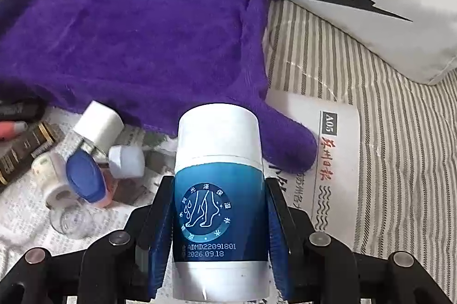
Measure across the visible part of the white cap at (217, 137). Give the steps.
Actual size ≈ 3.1 cm
Opposite edges: (178, 138), (259, 136)
Size in the image = √((259 - 178)² + (138 - 136)²) = 81 px
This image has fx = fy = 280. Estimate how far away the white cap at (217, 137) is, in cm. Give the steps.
Depth = focal length · actual size / size in the image = 280 · 3.1 / 81 = 10.7 cm
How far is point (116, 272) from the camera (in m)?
0.06
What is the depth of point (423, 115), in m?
0.24
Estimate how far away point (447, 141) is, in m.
0.23
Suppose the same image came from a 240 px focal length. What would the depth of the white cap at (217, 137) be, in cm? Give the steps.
Depth = focal length · actual size / size in the image = 240 · 3.1 / 81 = 9.2 cm
